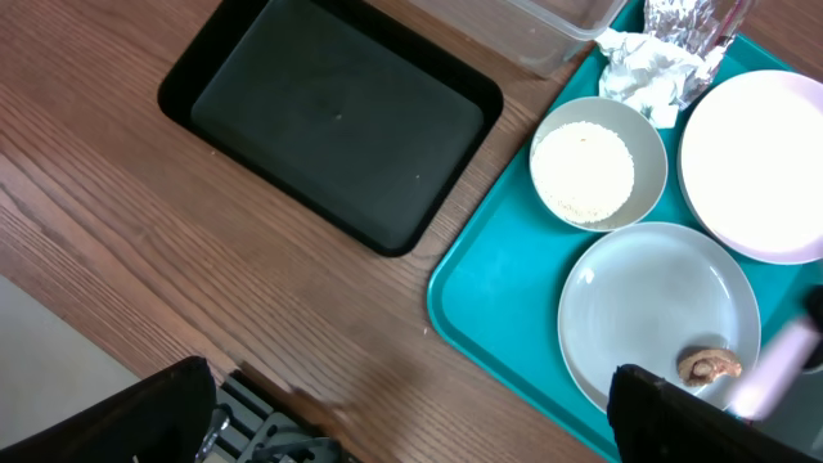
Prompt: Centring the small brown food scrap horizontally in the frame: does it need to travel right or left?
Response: left

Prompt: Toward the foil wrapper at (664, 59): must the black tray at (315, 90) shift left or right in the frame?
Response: right

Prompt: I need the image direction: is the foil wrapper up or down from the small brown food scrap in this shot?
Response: up

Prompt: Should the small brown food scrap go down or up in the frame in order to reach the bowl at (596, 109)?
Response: up

